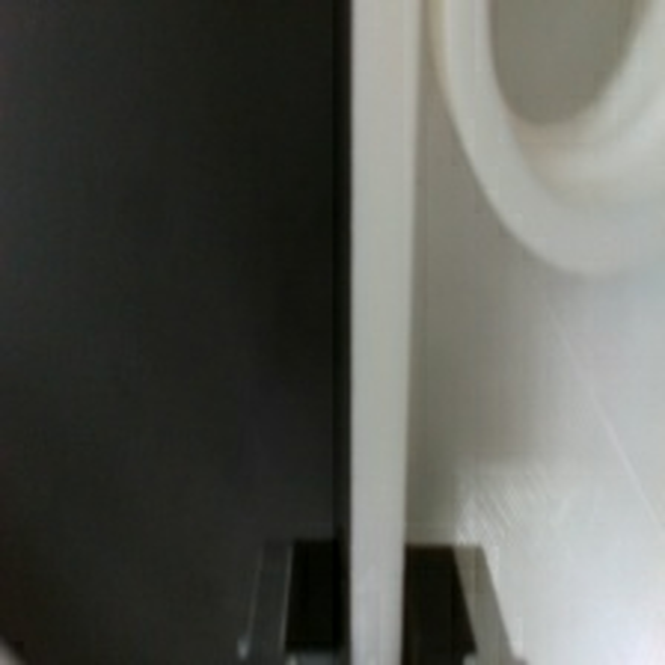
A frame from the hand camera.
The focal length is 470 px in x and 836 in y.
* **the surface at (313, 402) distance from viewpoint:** 9.6 cm
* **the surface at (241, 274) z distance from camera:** 9.2 cm
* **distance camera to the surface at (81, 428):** 10.4 cm
